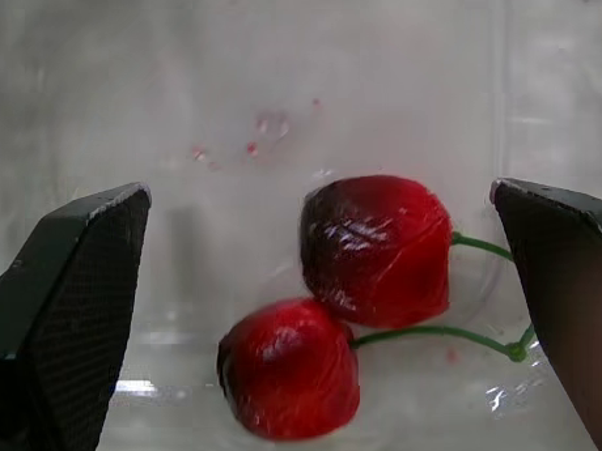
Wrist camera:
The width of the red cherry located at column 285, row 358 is 0.026 m.
